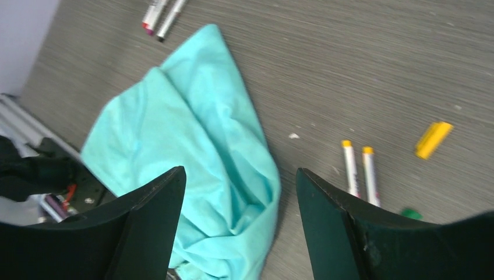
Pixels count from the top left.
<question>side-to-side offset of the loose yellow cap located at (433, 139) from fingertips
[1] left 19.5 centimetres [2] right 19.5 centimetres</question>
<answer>[2]</answer>
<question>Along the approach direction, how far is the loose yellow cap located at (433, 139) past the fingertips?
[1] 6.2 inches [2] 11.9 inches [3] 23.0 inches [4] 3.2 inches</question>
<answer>[4]</answer>
